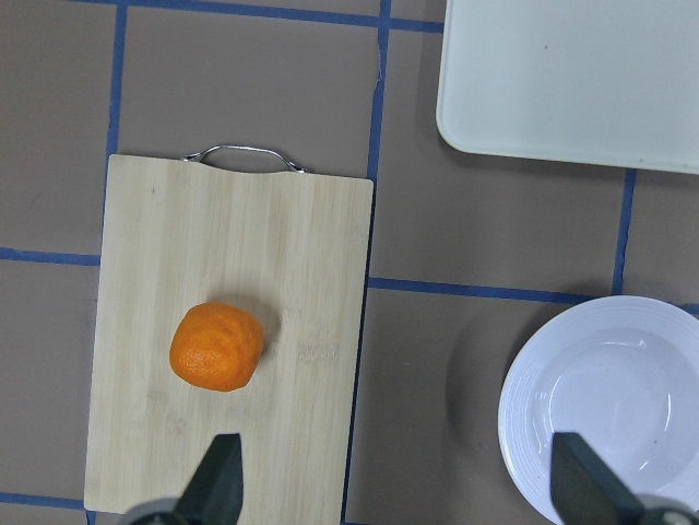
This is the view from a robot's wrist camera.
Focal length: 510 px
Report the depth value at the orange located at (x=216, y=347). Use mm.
406
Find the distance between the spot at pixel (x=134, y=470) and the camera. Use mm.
479
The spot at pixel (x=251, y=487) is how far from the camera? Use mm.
479
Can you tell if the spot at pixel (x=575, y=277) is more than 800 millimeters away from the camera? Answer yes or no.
No
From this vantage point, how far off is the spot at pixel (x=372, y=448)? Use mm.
490
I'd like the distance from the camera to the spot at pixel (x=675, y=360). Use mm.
464
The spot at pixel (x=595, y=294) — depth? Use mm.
483
